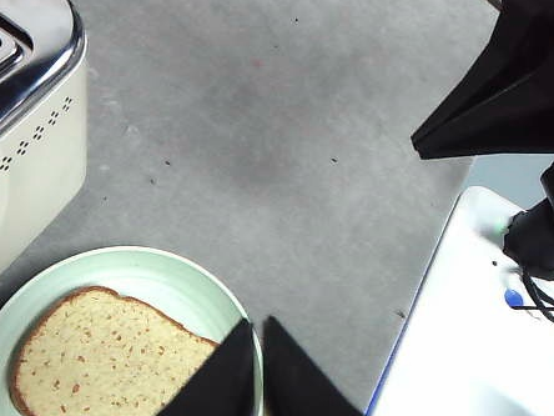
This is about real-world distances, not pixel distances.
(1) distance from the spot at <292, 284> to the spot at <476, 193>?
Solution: Measured point to point, the spot at <292, 284> and the spot at <476, 193> are 239mm apart.
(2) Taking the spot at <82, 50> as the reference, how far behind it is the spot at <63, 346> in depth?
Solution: Along the optical axis, the spot at <63, 346> is offset behind the spot at <82, 50> by 70mm.
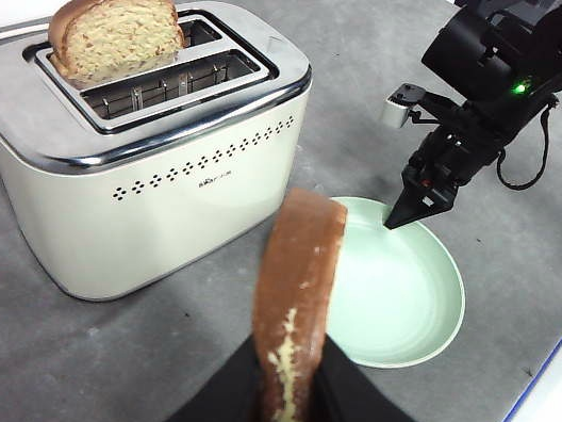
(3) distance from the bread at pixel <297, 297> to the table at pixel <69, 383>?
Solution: Measured point to point, the bread at pixel <297, 297> and the table at pixel <69, 383> are 363mm apart.
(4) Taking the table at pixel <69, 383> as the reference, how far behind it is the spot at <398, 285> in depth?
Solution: Along the optical axis, the spot at <398, 285> is offset behind the table at pixel <69, 383> by 120mm.
